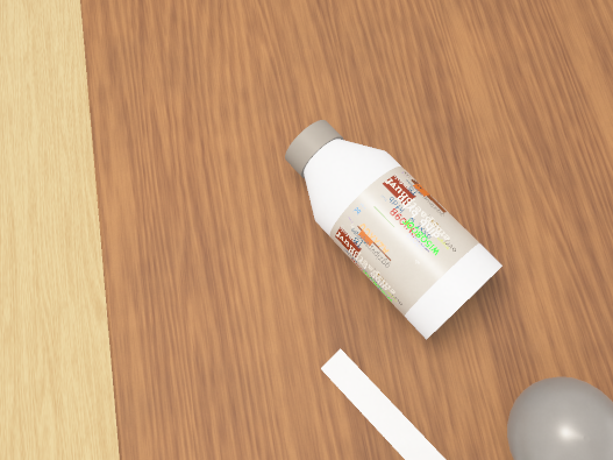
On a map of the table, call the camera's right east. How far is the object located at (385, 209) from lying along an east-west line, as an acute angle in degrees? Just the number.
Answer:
49
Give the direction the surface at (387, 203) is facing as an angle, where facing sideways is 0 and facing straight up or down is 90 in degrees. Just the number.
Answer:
88
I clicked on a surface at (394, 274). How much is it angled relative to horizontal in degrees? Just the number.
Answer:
47
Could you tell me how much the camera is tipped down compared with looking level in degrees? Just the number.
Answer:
74
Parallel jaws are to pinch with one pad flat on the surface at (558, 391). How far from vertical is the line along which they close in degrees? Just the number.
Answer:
51
